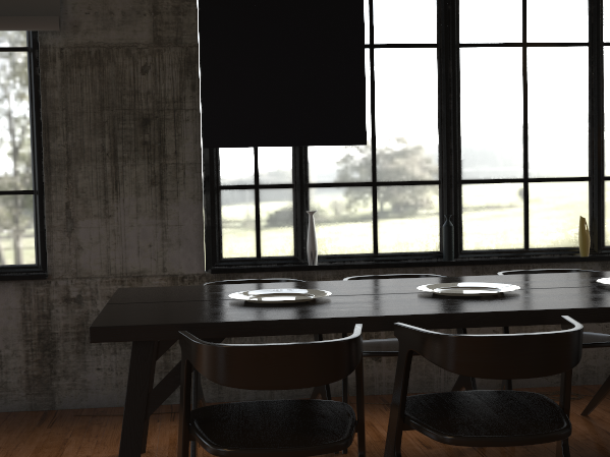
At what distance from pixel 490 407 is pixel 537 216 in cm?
340

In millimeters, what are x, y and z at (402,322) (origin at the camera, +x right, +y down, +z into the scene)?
(425, 408, 3940)

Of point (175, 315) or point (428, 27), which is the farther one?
point (428, 27)

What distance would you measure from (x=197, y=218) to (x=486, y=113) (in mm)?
2351

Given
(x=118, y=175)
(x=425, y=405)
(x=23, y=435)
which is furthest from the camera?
(x=118, y=175)

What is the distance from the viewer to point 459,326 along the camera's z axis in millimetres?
3975

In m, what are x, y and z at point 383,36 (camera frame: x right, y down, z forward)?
(0.59, -1.45, 6.85)

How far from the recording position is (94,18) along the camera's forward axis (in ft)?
21.2

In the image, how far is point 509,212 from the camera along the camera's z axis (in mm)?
7027

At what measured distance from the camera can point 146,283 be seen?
658 centimetres

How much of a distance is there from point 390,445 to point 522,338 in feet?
2.68

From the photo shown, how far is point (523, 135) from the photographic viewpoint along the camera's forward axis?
701 centimetres

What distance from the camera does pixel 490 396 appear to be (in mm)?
4097

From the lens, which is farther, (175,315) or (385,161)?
(385,161)

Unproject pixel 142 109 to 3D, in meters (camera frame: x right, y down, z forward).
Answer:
(-1.18, -0.86, 6.53)

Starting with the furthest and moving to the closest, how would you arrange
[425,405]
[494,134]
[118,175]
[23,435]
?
1. [494,134]
2. [118,175]
3. [23,435]
4. [425,405]

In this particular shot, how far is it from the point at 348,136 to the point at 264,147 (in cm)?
64

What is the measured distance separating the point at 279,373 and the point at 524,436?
1.01 m

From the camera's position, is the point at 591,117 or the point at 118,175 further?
the point at 591,117

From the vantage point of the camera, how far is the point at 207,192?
22.0ft

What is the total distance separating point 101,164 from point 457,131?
8.81ft

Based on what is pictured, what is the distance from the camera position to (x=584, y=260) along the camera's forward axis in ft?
22.8

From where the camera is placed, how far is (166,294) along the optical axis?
4944mm
